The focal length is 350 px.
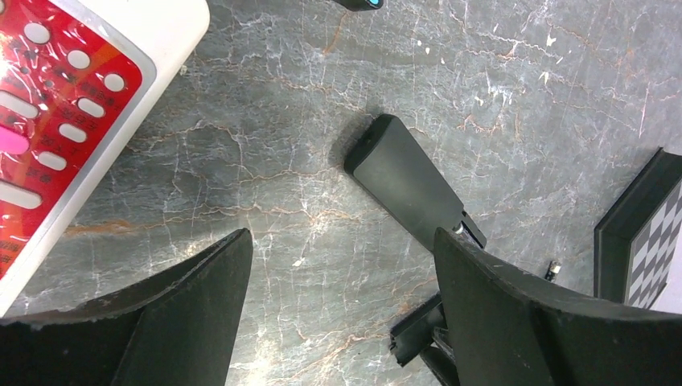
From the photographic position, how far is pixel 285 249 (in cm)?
17.7

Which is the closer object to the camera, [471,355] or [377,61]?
[471,355]

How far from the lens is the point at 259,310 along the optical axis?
7.15 inches

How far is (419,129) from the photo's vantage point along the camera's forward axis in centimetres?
20.1

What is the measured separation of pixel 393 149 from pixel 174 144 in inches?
3.92

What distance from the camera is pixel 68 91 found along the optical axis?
0.097 meters

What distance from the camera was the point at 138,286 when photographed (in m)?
0.088

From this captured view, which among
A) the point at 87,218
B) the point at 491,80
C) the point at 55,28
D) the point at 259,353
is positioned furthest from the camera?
the point at 491,80

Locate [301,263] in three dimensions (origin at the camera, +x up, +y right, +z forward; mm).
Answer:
(-37, -24, 186)

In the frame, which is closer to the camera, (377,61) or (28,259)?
(28,259)

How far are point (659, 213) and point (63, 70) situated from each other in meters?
0.560

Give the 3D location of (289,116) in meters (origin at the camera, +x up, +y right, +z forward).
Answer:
(0.035, -0.025, 0.154)

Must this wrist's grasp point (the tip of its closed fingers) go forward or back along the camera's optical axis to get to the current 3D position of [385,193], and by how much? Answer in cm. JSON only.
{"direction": "forward", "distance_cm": 3.5}

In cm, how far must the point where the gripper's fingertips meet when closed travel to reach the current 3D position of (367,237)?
6.1

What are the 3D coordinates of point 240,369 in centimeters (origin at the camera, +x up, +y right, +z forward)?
(-9.5, -5.8, 18.8)

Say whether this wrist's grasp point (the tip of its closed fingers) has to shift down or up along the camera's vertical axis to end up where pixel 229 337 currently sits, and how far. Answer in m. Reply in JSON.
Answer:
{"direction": "down", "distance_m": 0.031}

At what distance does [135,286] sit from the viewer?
88 mm

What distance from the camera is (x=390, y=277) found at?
23.3 centimetres

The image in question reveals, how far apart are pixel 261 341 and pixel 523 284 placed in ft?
0.489

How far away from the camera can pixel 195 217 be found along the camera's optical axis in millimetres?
146

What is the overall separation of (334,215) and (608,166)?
351mm

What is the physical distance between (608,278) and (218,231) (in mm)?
529

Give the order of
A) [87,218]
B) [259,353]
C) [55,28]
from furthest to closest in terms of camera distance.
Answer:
1. [259,353]
2. [87,218]
3. [55,28]

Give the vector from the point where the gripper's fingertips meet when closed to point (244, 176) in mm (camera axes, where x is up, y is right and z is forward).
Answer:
(26, -43, 3)

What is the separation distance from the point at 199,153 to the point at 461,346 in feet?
0.392

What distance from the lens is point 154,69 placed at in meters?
0.107

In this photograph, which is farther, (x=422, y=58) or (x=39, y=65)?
(x=422, y=58)
